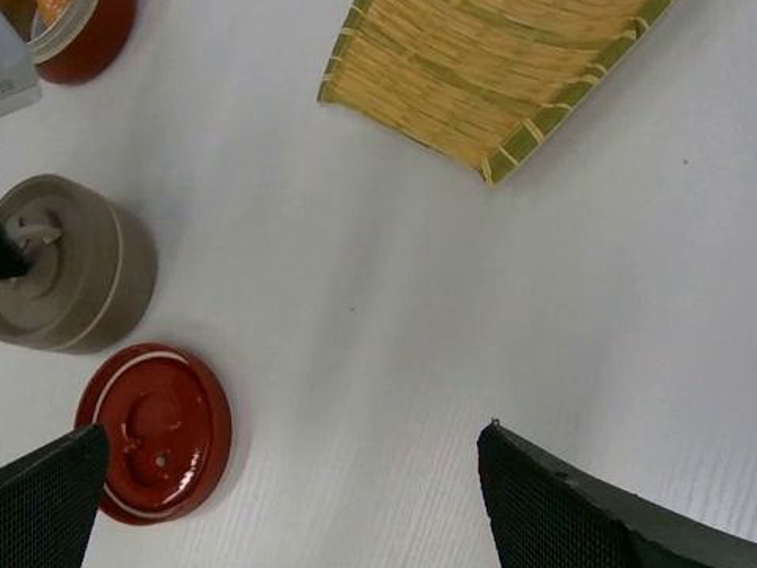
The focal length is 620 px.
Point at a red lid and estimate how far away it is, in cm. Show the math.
Location: (162, 408)
Endpoints: (132, 346), (182, 515)
Span in the image = sqrt((182 - 132)^2 + (515 - 346)^2) = 176 px
True span: about 11.7 cm
Depth = focal length * true span / span in the image = 620 * 11.7 / 176 = 41.2 cm
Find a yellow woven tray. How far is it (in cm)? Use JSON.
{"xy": [466, 59], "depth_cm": 34.1}
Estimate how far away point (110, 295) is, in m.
0.398
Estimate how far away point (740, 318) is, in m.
0.281
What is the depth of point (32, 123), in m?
0.517
